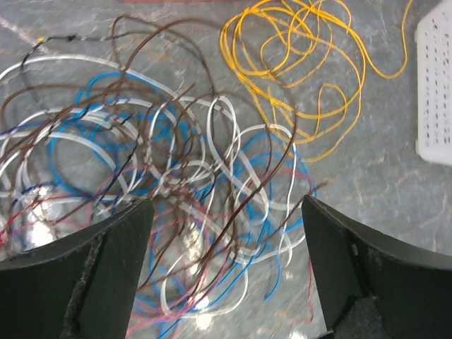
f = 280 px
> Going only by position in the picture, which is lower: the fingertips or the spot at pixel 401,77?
the fingertips
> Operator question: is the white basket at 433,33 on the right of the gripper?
yep
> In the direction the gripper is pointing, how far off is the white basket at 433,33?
27.1 cm
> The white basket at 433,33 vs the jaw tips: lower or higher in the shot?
higher
